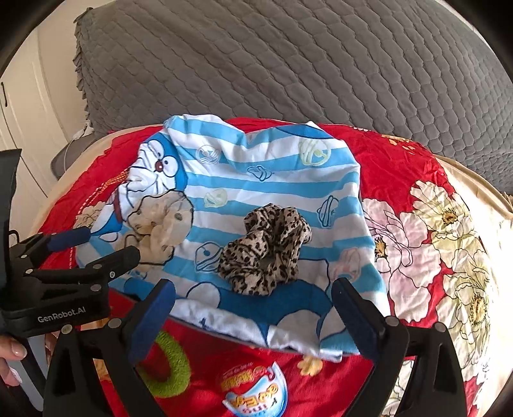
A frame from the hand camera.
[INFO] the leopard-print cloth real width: 57 millimeters
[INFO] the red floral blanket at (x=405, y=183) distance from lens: 238 millimeters
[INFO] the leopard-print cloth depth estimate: 187 millimeters
